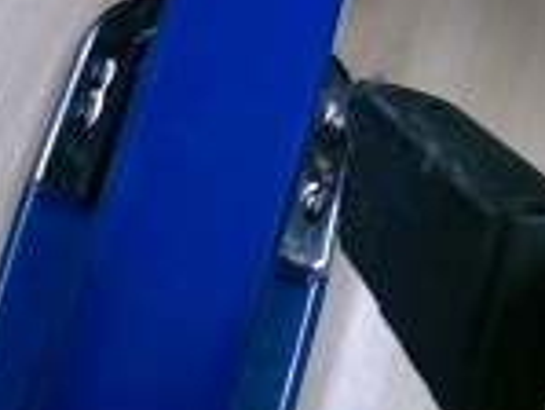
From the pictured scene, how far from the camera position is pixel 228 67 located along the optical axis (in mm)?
101

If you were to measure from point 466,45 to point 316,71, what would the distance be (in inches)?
3.64

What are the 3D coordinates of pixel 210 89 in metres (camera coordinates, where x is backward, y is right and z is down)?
(-0.100, -0.008, -0.015)

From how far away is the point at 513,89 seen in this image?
0.184m

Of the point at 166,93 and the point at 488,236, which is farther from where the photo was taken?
the point at 166,93

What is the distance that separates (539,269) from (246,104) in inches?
1.54

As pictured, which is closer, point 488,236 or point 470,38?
point 488,236

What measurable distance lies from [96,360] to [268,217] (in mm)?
27

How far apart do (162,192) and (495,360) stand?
40 mm

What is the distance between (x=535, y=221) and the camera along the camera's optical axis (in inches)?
3.02

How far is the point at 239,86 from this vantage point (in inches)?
3.97

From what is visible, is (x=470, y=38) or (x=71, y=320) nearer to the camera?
(x=71, y=320)

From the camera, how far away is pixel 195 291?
0.096m

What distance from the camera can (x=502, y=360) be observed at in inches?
3.23

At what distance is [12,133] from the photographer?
15.3cm

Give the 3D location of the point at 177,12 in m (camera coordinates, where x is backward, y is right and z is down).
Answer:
(-0.101, -0.012, -0.025)

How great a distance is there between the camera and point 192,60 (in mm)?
100

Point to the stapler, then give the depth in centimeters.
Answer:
(217, 254), 9.6 centimeters
